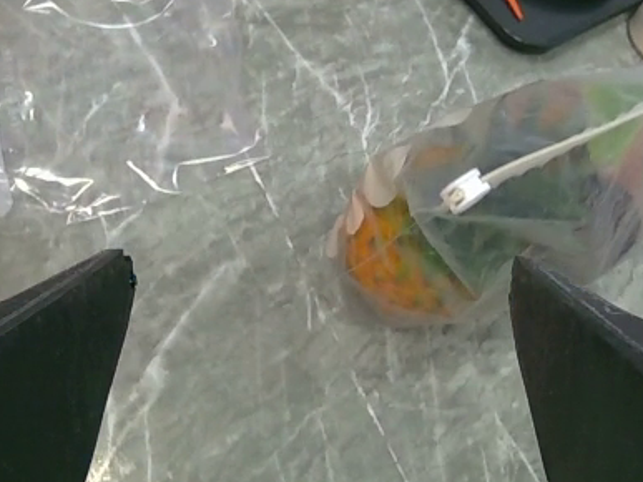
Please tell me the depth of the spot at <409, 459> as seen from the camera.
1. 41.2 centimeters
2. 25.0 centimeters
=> 1
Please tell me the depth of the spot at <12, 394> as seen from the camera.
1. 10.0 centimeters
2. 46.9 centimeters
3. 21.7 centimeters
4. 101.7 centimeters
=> 1
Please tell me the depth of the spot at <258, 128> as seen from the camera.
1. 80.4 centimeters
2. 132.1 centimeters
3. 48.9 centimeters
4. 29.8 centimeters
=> 3
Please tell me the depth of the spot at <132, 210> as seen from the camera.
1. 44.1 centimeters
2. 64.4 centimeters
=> 1
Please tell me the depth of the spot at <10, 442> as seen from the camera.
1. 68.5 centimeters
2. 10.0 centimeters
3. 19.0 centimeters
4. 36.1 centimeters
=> 2
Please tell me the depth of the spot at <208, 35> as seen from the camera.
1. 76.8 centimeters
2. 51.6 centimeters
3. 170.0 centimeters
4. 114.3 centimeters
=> 2
